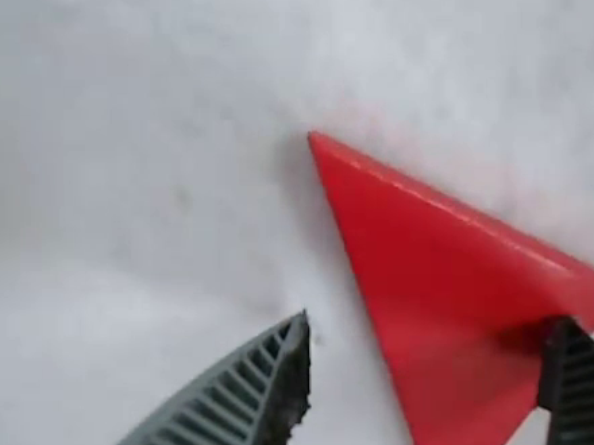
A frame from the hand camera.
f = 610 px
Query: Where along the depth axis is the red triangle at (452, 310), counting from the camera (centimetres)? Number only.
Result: 11.7
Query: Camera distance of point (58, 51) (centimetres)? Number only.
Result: 11.1
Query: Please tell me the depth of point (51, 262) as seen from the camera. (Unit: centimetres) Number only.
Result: 12.8
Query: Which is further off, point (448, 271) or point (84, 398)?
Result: point (84, 398)
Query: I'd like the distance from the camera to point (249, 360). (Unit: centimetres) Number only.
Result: 10.8
